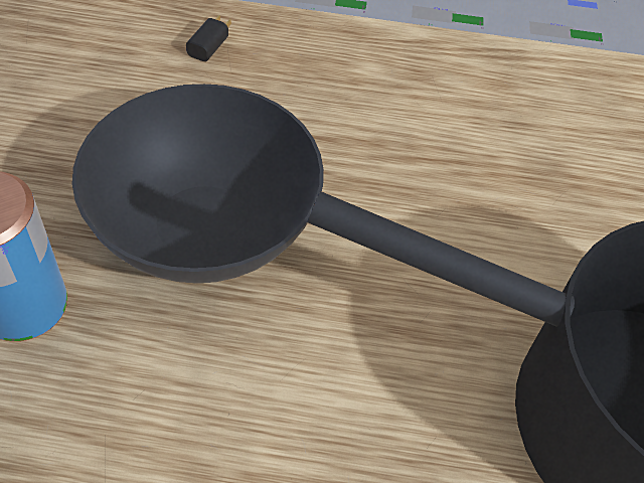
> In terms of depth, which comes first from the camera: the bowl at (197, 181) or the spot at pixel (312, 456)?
The spot at pixel (312, 456)
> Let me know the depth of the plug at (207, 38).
73.7 centimeters
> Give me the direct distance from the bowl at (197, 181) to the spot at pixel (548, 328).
31.5 centimeters
